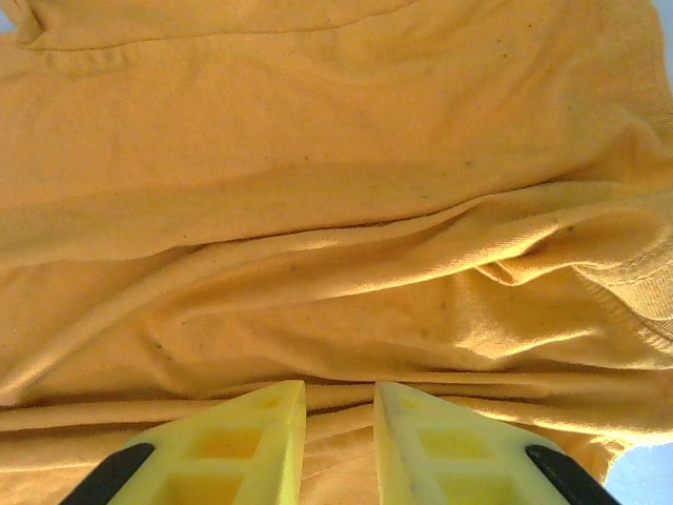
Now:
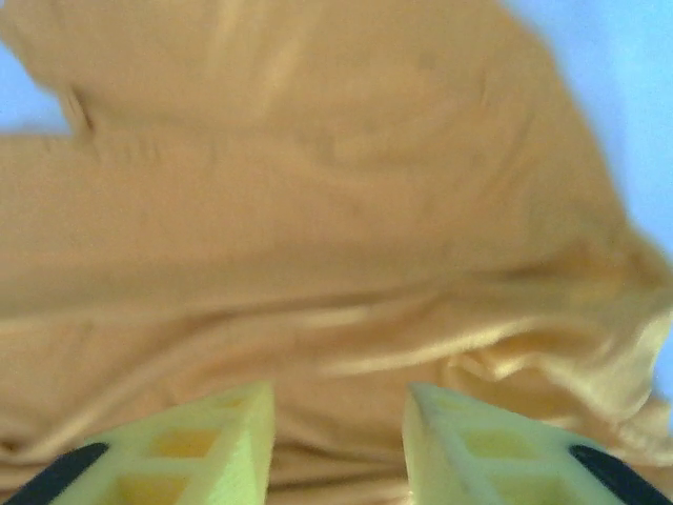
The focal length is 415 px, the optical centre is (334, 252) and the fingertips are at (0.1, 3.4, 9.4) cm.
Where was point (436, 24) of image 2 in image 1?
out of view
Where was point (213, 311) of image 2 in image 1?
[200, 243]
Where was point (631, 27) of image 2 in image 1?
out of view
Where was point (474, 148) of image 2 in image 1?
[505, 35]
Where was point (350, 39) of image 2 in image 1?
out of view
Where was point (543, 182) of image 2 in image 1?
[585, 71]
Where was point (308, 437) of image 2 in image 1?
[299, 364]
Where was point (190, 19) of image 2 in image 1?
out of view
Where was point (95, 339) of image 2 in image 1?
[61, 275]
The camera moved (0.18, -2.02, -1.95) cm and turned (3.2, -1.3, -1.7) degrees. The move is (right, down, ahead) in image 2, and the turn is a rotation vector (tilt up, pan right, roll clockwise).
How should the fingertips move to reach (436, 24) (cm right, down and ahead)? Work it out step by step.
Same point in image 1: out of view, so can't triangulate
Depth by eye ≈ 17.2 cm
Right of the camera ≈ 4.3 cm
Down from the camera ≈ -9.6 cm
Offset = (right, down, depth) − fingertips = (4.3, -9.6, 17.2) − (0.1, 3.4, 9.4) = (4.2, -13.0, 7.8) cm
Between the fingers? no
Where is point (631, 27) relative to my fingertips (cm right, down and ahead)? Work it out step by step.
Same point in image 1: out of view, so can't triangulate
Depth by eye ≈ 16.2 cm
Right of the camera ≈ 11.7 cm
Down from the camera ≈ -8.9 cm
Offset = (right, down, depth) − fingertips = (11.7, -8.9, 16.2) − (0.1, 3.4, 9.4) = (11.6, -12.3, 6.8) cm
Between the fingers? no
